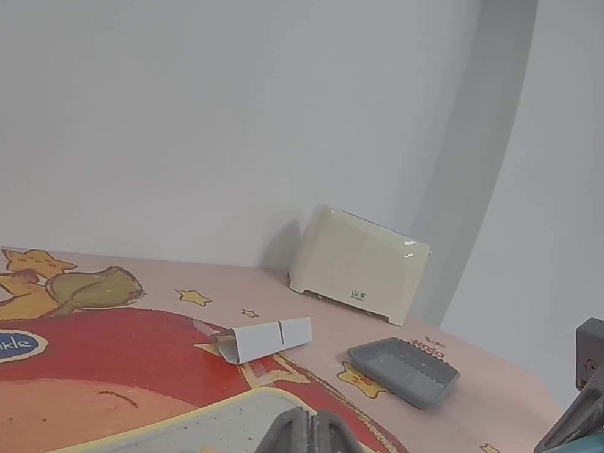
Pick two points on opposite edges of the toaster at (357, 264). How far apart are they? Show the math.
True size ≈ 23.4 cm
Endpoints: (300, 244), (417, 286)
Size in pixels = sqrt((417 - 300)^2 + (286 - 244)^2) = 124 px
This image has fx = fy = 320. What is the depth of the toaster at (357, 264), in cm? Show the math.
Depth = focal length * true size / size in pixels = 320 * 23.4 / 124 = 60.4 cm
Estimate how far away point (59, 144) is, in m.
0.27
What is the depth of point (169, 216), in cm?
42.3
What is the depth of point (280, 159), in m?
0.57
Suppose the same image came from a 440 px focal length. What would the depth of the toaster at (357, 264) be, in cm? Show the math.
Depth = focal length * true size / size in pixels = 440 * 23.4 / 124 = 83.0 cm
